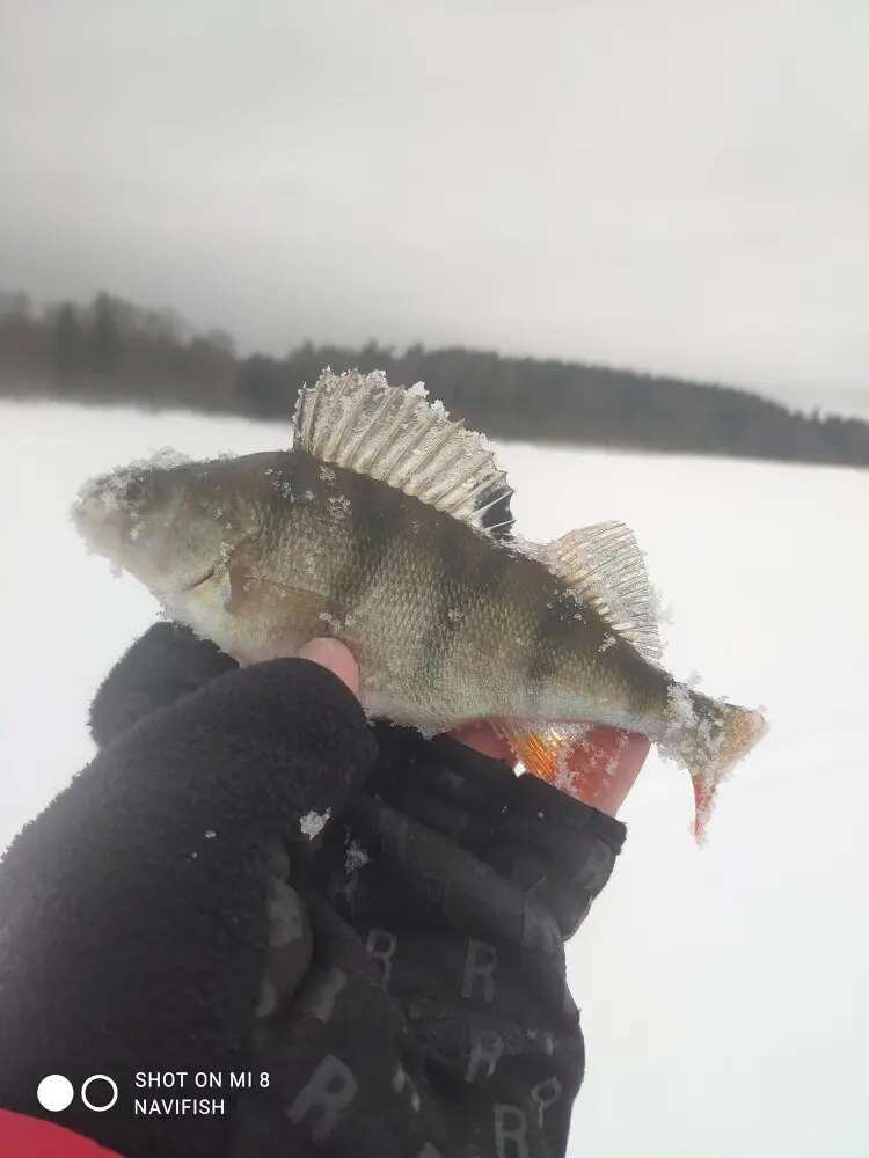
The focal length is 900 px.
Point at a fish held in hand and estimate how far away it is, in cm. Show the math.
Location: (415, 584)
Endpoints: (100, 477), (762, 732)
Size in pixels = sqrt((762 - 100)^2 + (732 - 477)^2) = 709 px
Real size: about 22.0 cm
Depth = focal length * real size / size in pixels = 900 * 22.0 / 709 = 27.9 cm
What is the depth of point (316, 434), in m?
0.280
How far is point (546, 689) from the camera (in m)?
0.282
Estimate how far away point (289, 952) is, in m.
0.192
